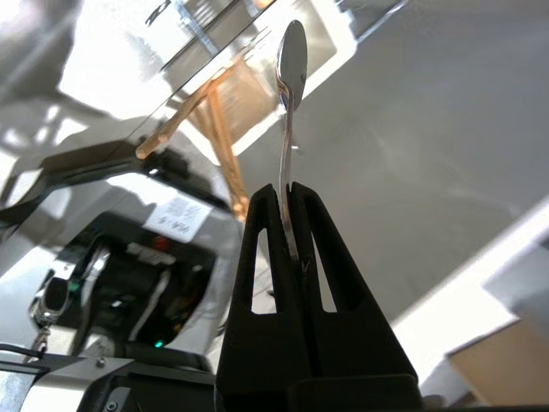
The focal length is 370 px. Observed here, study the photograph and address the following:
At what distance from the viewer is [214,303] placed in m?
0.857

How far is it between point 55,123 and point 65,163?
92mm

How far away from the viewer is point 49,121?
2.559ft

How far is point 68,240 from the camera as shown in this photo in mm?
660

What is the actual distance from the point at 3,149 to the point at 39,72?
188mm

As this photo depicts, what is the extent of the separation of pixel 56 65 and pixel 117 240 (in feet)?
1.252

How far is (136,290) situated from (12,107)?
0.463 meters

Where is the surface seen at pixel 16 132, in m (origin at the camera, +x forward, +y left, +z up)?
(0.768, 0.553, 0.157)

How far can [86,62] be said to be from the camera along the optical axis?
75.5cm

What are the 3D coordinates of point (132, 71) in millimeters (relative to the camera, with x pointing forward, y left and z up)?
(795, 309, 291)

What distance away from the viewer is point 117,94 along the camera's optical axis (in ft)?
2.624

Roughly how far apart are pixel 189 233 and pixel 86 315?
27.9cm

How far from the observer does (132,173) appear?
0.650 metres

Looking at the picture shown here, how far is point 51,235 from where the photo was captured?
647 mm

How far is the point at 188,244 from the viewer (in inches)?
29.67

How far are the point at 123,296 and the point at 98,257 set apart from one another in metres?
0.119

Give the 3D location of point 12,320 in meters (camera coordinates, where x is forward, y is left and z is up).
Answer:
(0.688, 0.508, -0.221)

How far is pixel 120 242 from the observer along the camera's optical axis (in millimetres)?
717
